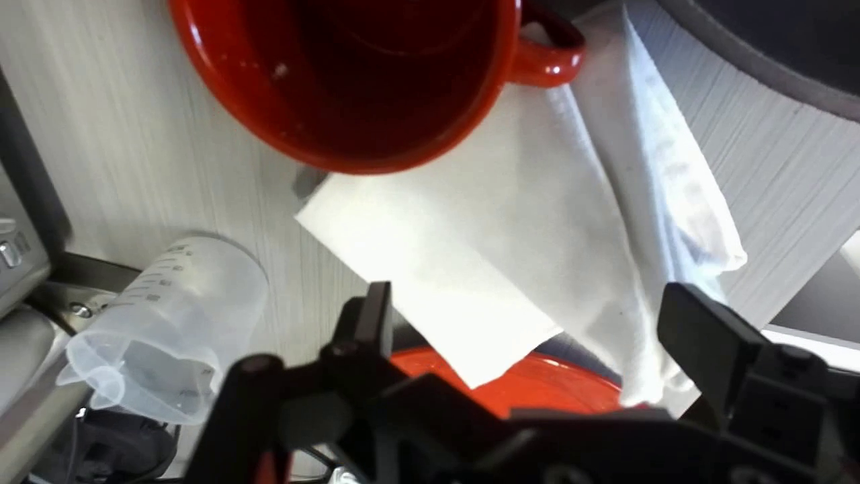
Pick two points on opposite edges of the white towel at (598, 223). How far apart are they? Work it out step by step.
Real size: about 15.9 cm
Opposite edges: (423, 334), (703, 158)
Size in pixels = sqrt((703 - 423)^2 + (334 - 158)^2) = 331 px
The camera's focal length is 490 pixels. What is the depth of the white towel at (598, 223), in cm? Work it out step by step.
Distance from the camera = focal length * real size / size in pixels = 490 * 15.9 / 331 = 23.5 cm
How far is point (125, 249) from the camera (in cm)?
32.1
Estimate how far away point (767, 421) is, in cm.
8.8
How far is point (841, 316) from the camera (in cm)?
106.2
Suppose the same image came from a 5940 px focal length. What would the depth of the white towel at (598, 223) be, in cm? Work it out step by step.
Distance from the camera = focal length * real size / size in pixels = 5940 * 15.9 / 331 = 285.3 cm
